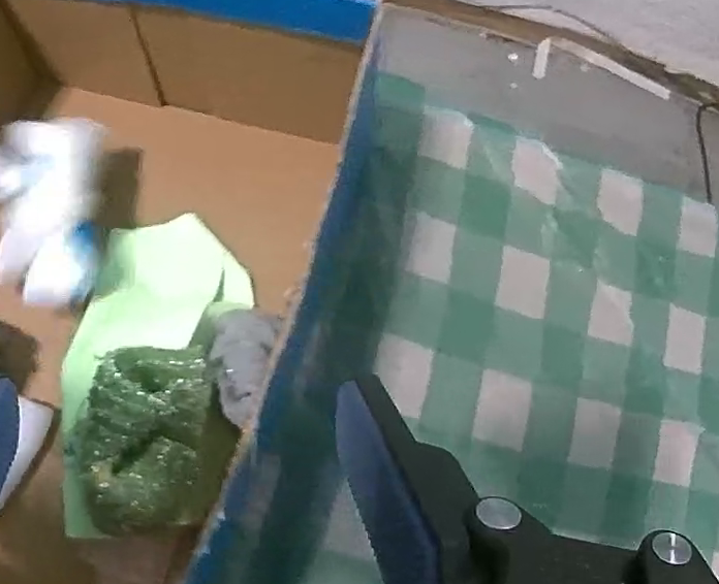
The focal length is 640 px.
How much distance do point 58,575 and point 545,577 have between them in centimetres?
26.0

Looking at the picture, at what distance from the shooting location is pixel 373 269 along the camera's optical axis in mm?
321

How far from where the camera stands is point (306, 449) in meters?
0.286

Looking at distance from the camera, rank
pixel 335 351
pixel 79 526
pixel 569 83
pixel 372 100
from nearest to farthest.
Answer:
1. pixel 79 526
2. pixel 372 100
3. pixel 335 351
4. pixel 569 83

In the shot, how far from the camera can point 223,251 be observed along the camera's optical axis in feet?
1.033

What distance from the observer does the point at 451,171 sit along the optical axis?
13.66 inches

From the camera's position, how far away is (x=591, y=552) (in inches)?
3.39

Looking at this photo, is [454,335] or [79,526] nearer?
[79,526]

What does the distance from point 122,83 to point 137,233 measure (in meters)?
0.096

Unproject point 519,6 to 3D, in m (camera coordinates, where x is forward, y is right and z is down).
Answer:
(0.857, 0.256, -0.402)

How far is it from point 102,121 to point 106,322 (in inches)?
5.69

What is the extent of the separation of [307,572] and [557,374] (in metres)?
0.161

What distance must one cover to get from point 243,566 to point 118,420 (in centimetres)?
10.3

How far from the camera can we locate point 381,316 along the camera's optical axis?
1.025 feet

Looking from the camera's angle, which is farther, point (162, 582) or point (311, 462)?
point (311, 462)

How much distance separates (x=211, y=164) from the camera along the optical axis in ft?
1.124

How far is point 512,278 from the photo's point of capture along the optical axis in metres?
0.338

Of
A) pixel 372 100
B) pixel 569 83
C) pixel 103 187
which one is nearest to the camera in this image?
pixel 372 100

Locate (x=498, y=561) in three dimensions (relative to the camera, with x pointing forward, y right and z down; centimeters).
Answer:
(7.9, 2.0, 3.5)

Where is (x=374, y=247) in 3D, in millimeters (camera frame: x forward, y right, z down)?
(325, 8, -22)

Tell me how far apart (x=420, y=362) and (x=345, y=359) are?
0.037 m

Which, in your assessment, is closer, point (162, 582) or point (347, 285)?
point (162, 582)

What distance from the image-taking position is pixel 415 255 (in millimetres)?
327
